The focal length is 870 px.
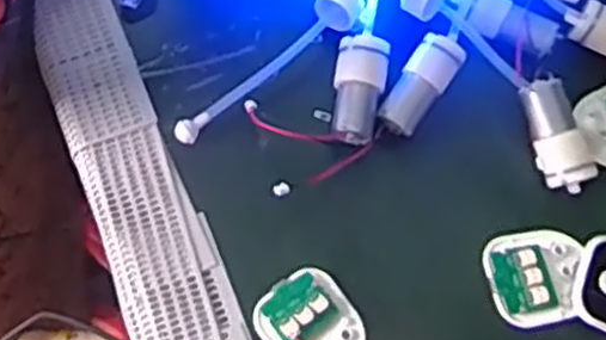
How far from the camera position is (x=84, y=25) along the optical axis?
1.735 ft

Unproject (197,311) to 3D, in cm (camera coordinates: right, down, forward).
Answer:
(-5.9, 7.9, 48.8)

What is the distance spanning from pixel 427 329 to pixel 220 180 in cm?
14.5

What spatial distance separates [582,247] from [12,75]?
0.349 m

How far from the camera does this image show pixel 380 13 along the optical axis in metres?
0.539

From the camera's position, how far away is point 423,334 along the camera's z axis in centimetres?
52.1

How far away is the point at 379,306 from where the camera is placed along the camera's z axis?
1.706ft

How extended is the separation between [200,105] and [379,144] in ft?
0.358

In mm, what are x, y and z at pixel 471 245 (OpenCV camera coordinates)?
(95, 42, 523)

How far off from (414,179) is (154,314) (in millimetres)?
171

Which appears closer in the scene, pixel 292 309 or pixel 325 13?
pixel 292 309

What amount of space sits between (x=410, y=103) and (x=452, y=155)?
1.58 inches

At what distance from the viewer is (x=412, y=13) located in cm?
52.3

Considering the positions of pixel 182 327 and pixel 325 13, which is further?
pixel 325 13

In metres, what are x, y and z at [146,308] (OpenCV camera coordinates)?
(-0.088, 0.077, 0.487)

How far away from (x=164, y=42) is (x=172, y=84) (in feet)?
0.098

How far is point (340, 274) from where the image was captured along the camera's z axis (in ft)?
1.704

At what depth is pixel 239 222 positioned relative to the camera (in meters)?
0.509

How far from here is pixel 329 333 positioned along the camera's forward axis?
0.487 metres

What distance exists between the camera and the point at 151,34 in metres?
0.538
